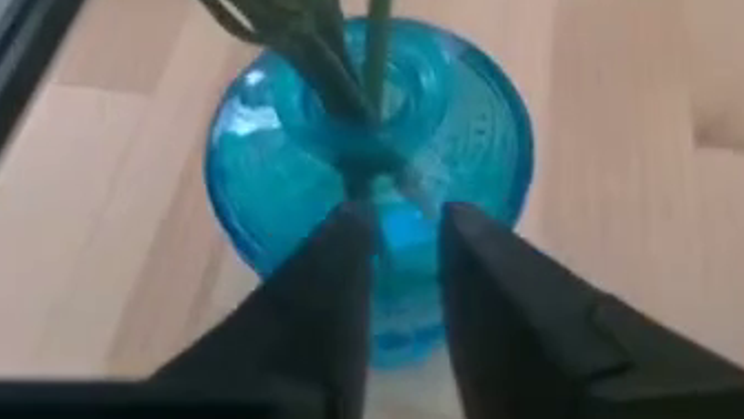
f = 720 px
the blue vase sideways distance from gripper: 0.010 m right.
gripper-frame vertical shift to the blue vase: 0.008 m up.
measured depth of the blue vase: 0.131 m.
